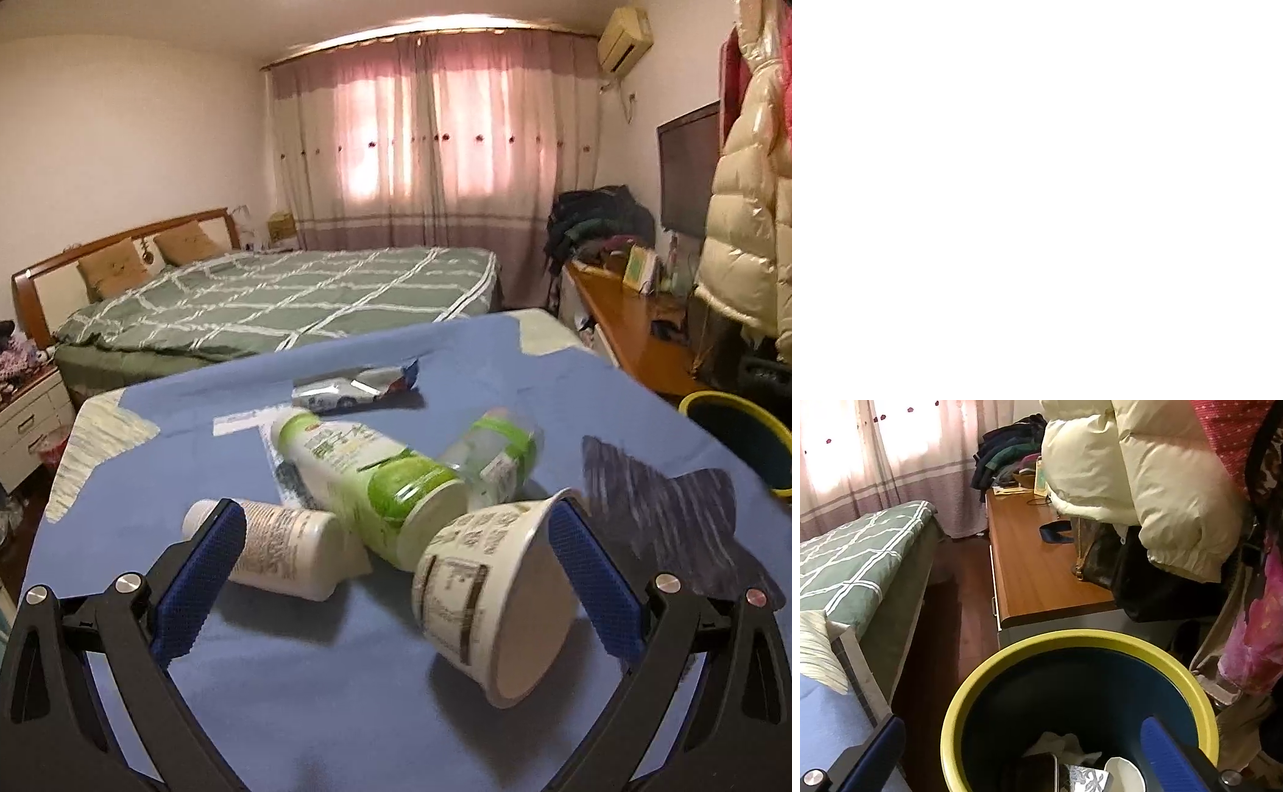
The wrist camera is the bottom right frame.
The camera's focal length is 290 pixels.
camera depth of the bin seen at column 1190, row 678:
24 centimeters
distance from the bin seen at column 1190, row 678 to the tray seen at column 1030, row 781:
21 centimeters
the tray seen at column 1030, row 781 depth estimate:
28 centimeters
the spot at column 1158, row 710 distance to camera:
28 centimeters
